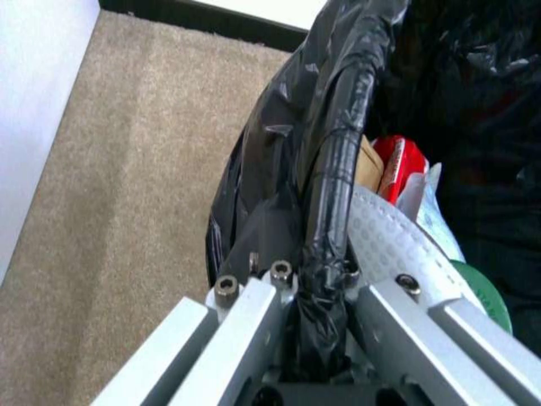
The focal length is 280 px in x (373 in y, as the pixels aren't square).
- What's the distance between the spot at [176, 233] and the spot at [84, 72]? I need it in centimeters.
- The distance from the spot at [176, 233] to the spot at [84, 72] is 29.9 cm.
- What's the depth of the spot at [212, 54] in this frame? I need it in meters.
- The spot at [212, 54] is at a depth of 0.600 m.
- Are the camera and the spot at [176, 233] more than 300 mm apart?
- yep
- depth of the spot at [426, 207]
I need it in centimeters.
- Relative to the camera, the spot at [426, 207] sits at a depth of 17.8 cm.
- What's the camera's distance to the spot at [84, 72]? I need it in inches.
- From the lens, the spot at [84, 72] is about 19.9 in away.
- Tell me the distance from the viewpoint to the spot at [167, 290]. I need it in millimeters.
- From the viewpoint of this photo, the spot at [167, 290] is 405 mm away.
